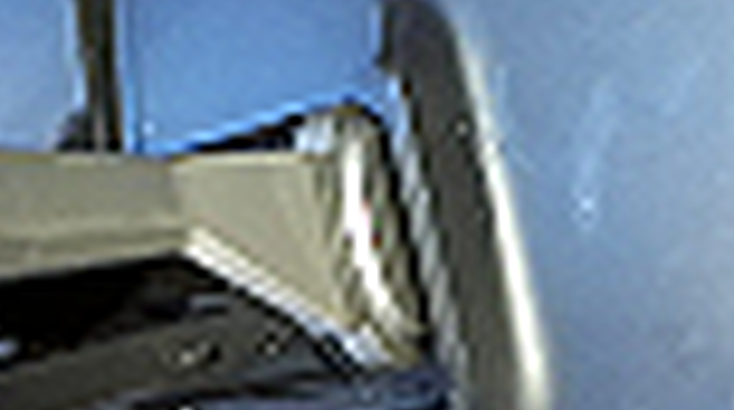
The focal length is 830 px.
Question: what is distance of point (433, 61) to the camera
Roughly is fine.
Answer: Maybe 43 cm.

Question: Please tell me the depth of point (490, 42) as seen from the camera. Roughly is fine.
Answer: Roughly 42 cm from the viewpoint.

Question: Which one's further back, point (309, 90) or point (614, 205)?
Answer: My answer is point (309, 90).

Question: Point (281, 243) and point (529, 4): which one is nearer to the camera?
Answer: Point (281, 243), I think.

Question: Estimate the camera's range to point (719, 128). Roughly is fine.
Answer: Maybe 38 cm.

